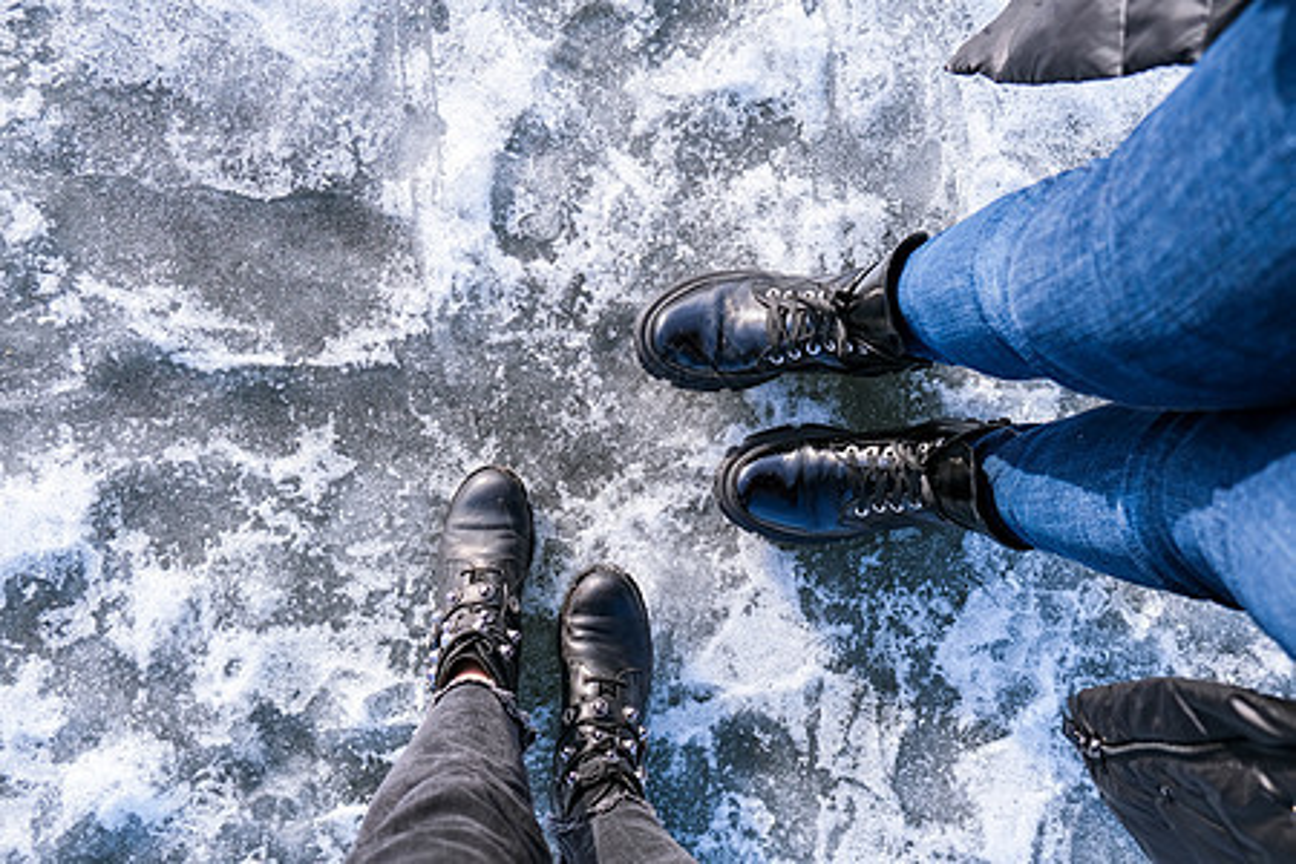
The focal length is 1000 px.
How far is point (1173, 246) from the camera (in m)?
0.556
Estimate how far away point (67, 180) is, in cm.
99.2
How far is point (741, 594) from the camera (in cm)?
99.9
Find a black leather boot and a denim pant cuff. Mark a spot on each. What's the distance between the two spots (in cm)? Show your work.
Black leather boot: at (859, 482), depth ~ 91.2 cm
Denim pant cuff: at (502, 698), depth ~ 91.2 cm
Difference across the image ~ 37.9 cm
Depth difference = 91.2 - 91.2 = 0.0 cm
Straight-line distance = sqrt(difference across the image**2 + depth difference**2) = sqrt(37.9**2 + 0.0**2) = 37.9 cm
